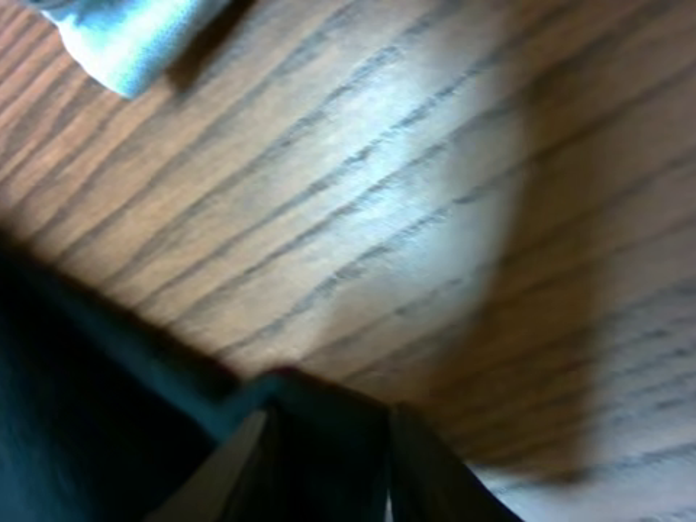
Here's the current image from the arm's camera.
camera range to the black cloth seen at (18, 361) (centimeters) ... 10.4
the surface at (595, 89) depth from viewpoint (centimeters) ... 7.7
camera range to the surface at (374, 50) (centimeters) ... 8.5
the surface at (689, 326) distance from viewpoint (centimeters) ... 8.0
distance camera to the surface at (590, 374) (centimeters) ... 8.6
